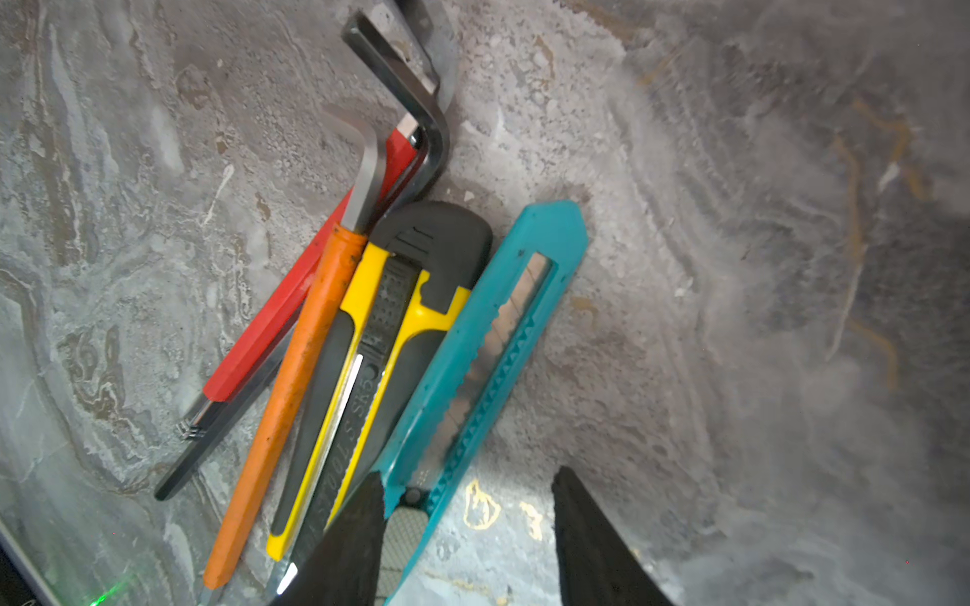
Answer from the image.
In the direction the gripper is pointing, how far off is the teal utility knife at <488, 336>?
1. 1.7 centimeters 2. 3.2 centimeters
2.
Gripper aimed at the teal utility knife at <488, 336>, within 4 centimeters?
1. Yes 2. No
1.
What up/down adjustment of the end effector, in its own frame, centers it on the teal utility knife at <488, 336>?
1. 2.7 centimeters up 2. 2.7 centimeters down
1.
